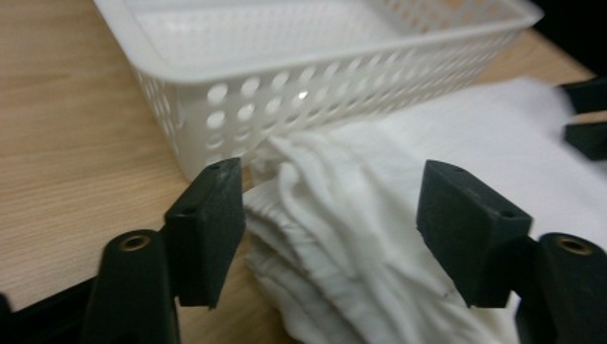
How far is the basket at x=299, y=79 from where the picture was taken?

From the viewpoint of this photo, the basket at x=299, y=79 is 14.4 cm away.

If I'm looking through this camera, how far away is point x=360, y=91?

From the lens, point x=360, y=91 is about 18.3 cm away.

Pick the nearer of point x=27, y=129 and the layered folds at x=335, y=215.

When point x=27, y=129 and the layered folds at x=335, y=215 are compared by distance to the camera, the closer is the layered folds at x=335, y=215.

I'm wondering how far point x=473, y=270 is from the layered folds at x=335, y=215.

A string stretched from the layered folds at x=335, y=215 to point x=473, y=270 would measure 3.9 cm.

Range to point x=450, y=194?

The distance between the lens and point x=450, y=194 is 8.4 cm.

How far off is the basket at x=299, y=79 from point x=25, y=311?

The distance from point x=25, y=311 to the basket at x=299, y=79 is 14.8 cm.

